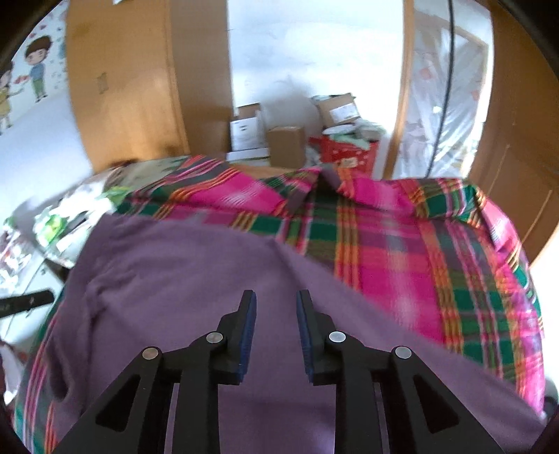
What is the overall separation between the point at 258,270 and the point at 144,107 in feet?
2.892

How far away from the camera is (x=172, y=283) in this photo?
205mm

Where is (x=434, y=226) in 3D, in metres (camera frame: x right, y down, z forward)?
(0.246, -0.021, 0.275)

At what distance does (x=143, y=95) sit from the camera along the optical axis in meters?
0.591

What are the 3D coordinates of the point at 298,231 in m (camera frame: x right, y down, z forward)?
(0.025, -0.011, 0.273)

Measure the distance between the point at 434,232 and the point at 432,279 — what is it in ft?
0.317

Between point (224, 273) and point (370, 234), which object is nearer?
point (224, 273)

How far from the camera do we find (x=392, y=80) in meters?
0.790

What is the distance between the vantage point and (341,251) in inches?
9.70

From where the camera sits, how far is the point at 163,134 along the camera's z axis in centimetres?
72.2

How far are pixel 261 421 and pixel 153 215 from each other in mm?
319

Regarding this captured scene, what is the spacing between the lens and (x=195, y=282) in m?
0.209

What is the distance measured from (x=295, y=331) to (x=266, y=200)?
0.629 ft

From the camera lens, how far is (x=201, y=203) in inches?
12.34

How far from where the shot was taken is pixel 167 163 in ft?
2.448

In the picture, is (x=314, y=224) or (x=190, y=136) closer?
(x=314, y=224)

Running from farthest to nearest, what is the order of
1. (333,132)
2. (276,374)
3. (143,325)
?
1. (333,132)
2. (143,325)
3. (276,374)

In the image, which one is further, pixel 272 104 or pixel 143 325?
pixel 272 104

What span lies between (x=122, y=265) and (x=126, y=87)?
0.865 metres

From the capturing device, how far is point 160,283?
0.672 feet

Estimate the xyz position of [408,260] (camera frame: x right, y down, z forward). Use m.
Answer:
(0.163, 0.025, 0.234)

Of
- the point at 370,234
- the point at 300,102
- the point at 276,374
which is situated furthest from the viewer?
the point at 300,102

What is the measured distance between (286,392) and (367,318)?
3.54 inches
